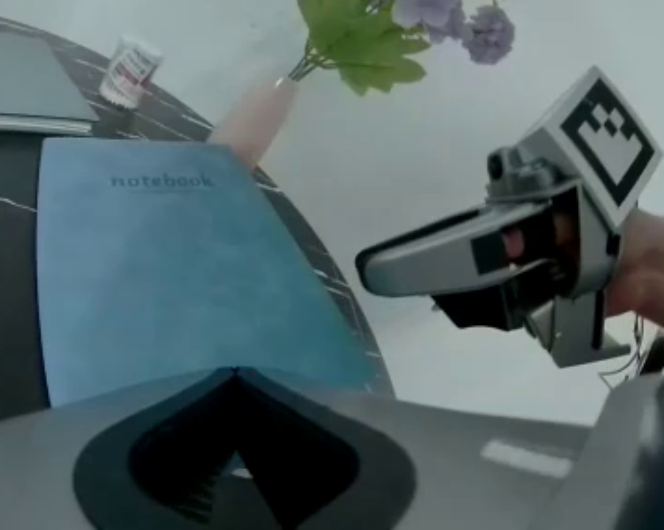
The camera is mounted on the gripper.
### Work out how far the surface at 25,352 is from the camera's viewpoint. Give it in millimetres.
~62 millimetres.

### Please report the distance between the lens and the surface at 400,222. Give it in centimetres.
~42 centimetres.

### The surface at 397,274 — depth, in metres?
~0.16 metres.

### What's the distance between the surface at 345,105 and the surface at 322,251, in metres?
~0.21 metres.

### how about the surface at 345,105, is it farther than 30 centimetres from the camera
Yes.

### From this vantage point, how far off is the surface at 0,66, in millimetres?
~88 millimetres.

